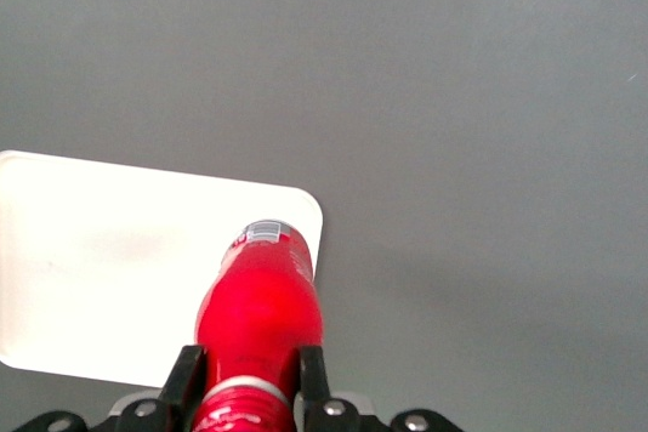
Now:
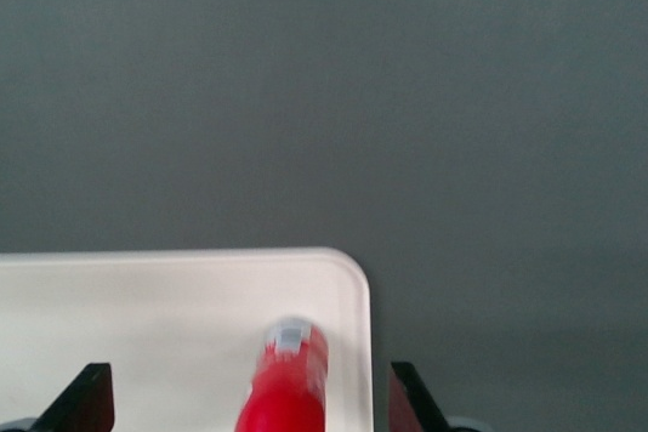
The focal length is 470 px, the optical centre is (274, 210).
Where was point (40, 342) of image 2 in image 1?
[80, 224]
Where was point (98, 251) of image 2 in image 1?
[136, 164]
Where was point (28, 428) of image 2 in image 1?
on the gripper
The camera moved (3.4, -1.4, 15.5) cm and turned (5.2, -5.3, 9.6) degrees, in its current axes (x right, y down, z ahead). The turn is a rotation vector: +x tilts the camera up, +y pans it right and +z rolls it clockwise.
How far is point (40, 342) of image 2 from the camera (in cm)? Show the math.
Same point in image 1: (80, 224)
Lens distortion: small
Without the rotation = (80, 224) rotated by (-5.2, 5.3, -9.6) degrees = (136, 294)
Disparity in x = 136 - 40 = 96 px
Pixels from centre = 136 - 274 = -138 px
Depth = (focal length * move right - pixels from centre * move ahead) / disparity = (470 * 3.4 - (-138) * 15.5) / 96 = (1598 - (-2139)) / 96 = 3737 / 96 = 38.9 cm
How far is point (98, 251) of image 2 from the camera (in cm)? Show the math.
Same point in image 1: (136, 164)
Lens distortion: small
Without the rotation = (136, 164) rotated by (-5.2, 5.3, -9.6) degrees = (180, 227)
Disparity in x = 180 - 98 = 82 px
Pixels from centre = 180 - 274 = -94 px
Depth = (focal length * move right - pixels from centre * move ahead) / disparity = (470 * 3.4 - (-94) * 15.5) / 82 = (1598 - (-1457)) / 82 = 3055 / 82 = 37.3 cm
